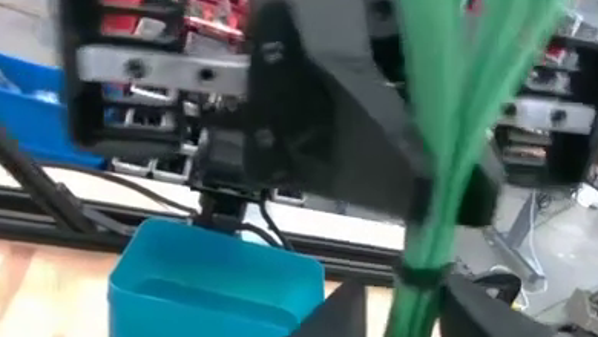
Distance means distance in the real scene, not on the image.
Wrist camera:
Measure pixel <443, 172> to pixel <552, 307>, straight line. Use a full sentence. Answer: The estimated distance from pixel <552, 307> to pixel <443, 172> is 2863 mm.
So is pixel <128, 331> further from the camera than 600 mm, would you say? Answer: nope
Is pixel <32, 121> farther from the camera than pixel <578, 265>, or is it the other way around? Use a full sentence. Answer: For pixel <32, 121> versus pixel <578, 265>, the deeper object is pixel <578, 265>.
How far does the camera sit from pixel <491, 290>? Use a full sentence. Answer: The z-distance from the camera to pixel <491, 290> is 691 mm.
